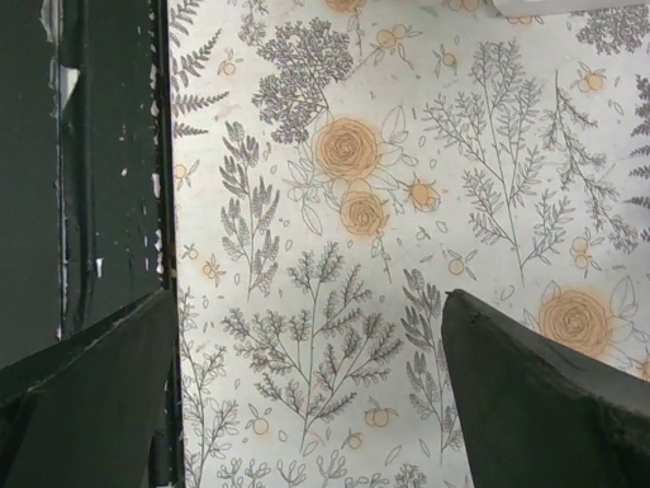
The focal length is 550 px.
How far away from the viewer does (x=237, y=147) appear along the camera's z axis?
0.338 m

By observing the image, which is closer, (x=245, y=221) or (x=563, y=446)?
(x=563, y=446)

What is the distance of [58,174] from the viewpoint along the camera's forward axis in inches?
12.98

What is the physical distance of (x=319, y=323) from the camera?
12.79 inches

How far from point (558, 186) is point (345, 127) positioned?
136 millimetres

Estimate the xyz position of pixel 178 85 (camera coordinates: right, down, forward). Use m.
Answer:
(-0.093, -0.100, 0.342)

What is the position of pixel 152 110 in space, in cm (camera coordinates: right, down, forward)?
(-10.8, -8.4, 33.9)

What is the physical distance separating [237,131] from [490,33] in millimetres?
174

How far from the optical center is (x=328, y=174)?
0.337 meters

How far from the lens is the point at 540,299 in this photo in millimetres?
330

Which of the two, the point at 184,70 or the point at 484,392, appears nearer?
the point at 484,392

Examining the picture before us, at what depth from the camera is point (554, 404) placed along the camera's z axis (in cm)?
8.2

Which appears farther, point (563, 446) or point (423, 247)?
point (423, 247)

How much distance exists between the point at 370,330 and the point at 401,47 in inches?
7.04

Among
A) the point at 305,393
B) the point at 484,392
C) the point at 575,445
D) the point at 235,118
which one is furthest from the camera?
the point at 235,118

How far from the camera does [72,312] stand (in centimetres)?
32.0

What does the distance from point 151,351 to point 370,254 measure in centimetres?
21.5

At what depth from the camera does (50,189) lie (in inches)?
12.92

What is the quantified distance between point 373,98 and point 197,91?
0.364 feet

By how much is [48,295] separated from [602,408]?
1.047 feet

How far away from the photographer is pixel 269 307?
325 mm

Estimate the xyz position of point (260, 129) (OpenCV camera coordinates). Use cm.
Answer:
(-4.1, -7.1, 34.0)

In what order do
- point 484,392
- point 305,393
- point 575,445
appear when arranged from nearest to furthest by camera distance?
point 575,445, point 484,392, point 305,393
